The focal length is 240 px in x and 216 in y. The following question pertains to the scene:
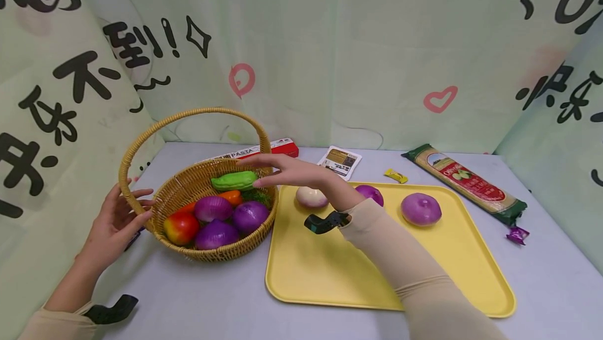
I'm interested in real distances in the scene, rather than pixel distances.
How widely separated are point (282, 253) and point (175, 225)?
20.9cm

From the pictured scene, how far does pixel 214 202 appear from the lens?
0.47 m

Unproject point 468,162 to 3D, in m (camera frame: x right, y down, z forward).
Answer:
(0.479, -0.025, 0.710)

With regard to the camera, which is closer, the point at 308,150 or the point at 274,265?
the point at 274,265

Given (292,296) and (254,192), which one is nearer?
(292,296)

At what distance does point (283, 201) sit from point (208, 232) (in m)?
0.19

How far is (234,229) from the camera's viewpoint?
461mm

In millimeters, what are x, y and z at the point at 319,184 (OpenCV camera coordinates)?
(27, 26, 386)

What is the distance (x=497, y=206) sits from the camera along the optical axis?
0.55 m

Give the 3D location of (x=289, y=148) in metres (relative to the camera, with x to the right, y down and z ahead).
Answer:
(-0.035, -0.067, 0.675)

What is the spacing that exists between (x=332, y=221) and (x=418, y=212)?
0.732 ft

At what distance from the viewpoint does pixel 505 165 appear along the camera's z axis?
693mm

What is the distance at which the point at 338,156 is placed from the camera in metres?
0.69

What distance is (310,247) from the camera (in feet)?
1.61

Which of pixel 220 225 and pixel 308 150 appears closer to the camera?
pixel 220 225

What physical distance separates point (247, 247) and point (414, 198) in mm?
365

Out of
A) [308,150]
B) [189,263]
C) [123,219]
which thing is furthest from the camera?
[308,150]

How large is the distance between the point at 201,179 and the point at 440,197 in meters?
0.57

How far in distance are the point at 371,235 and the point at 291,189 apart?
0.27 metres

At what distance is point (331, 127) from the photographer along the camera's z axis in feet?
2.20

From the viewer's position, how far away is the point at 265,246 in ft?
1.59

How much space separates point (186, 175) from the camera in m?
0.55

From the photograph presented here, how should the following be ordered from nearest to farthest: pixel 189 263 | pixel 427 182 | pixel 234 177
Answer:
1. pixel 189 263
2. pixel 234 177
3. pixel 427 182
